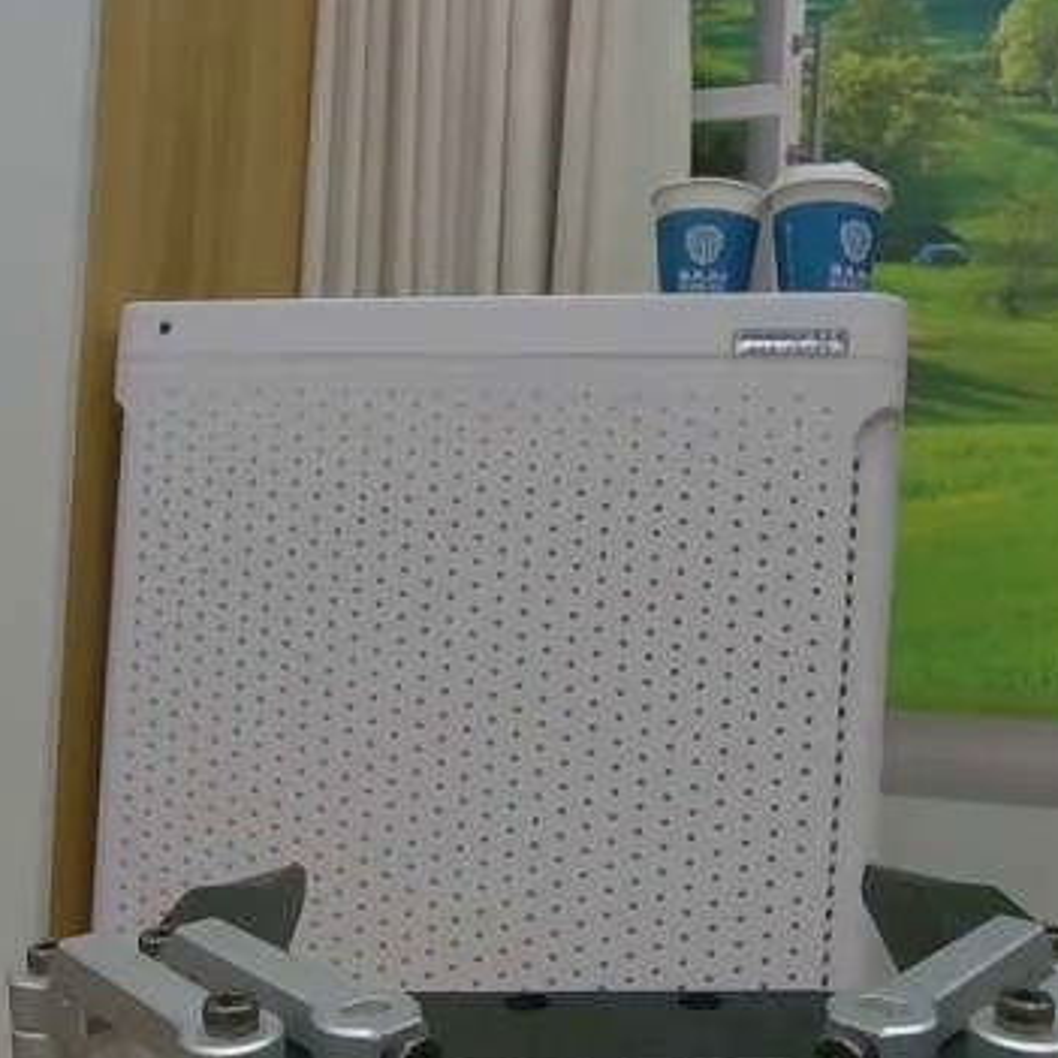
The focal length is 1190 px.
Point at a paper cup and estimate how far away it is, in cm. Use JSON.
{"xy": [706, 215], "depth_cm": 87.0}
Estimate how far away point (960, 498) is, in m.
1.164
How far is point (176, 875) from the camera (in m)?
0.844
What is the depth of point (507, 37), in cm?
114.0
